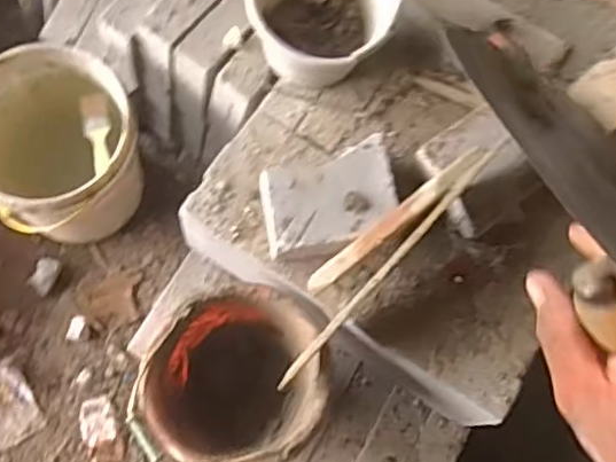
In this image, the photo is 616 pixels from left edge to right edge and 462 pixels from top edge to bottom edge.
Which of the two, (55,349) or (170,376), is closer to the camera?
(170,376)

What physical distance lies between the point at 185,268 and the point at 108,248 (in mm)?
297

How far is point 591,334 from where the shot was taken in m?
0.353

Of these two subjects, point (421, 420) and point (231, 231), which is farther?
point (421, 420)

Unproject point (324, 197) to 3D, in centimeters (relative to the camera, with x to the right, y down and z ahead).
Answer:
(2.3, -5.2, 104.2)

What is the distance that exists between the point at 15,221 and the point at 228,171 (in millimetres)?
480

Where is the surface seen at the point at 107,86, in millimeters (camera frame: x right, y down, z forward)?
(-377, -271, 1223)

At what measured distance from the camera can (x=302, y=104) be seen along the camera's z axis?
45.81 inches

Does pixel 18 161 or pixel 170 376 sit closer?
pixel 170 376

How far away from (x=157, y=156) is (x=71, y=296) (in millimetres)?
369

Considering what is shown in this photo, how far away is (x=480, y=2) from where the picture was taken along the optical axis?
1.241 m

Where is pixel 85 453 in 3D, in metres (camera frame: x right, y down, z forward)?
(-0.452, 0.451, 1.337)

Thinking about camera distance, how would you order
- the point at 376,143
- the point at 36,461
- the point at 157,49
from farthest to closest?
the point at 36,461
the point at 157,49
the point at 376,143

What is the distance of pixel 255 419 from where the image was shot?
119.5cm

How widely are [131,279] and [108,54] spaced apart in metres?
0.481

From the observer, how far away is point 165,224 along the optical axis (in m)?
1.500

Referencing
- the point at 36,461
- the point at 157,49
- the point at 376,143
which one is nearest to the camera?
the point at 376,143

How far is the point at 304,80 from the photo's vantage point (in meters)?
1.171

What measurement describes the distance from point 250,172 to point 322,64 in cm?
23.4

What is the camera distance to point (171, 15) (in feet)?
3.827

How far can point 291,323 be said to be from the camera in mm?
1077

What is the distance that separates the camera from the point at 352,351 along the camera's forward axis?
1.261m

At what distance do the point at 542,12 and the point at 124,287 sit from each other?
3.273 ft
